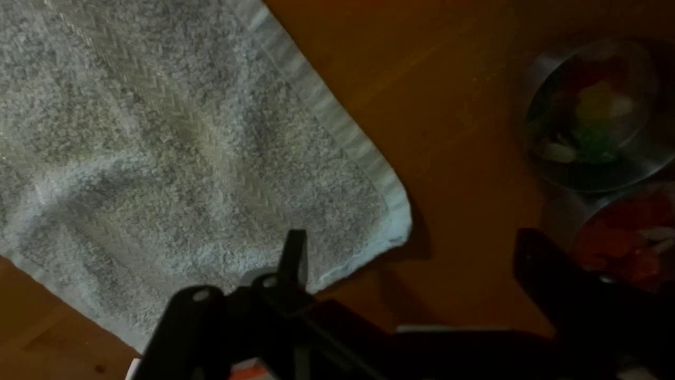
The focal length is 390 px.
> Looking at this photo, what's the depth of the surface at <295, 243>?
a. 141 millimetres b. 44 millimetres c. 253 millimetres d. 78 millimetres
a
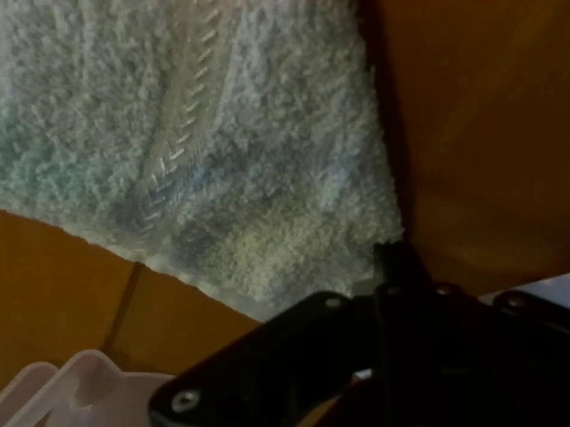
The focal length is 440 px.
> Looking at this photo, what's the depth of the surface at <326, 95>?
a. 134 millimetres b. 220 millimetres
a
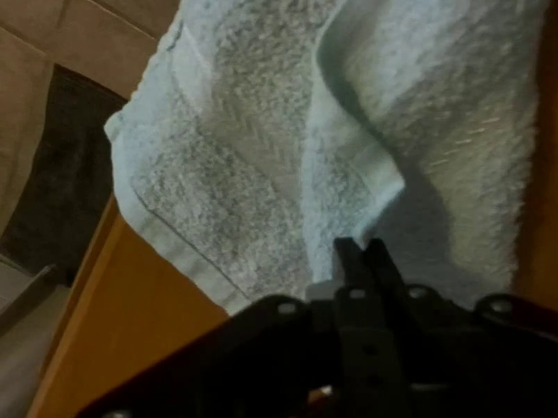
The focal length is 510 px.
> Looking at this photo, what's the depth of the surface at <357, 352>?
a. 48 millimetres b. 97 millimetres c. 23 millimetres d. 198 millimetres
b
